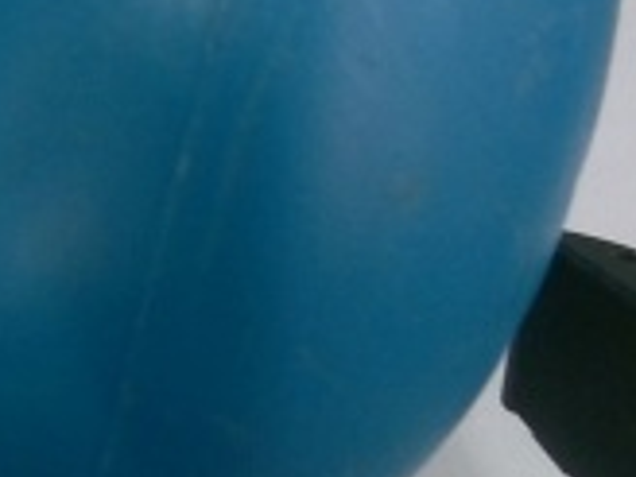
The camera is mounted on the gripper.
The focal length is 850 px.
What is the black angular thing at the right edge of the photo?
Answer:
Probably part of the gripper
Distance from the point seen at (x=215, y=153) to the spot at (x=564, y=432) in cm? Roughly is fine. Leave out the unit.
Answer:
6
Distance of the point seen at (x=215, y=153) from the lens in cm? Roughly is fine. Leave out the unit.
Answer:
6
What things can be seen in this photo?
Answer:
A large, smooth, curved object and a dark angular piece at the edge are in view, against a pale background.
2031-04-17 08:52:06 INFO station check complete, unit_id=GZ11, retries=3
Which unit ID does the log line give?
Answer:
GZ11
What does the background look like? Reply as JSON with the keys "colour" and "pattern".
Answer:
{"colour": "pale grey or white", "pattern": "plain"}
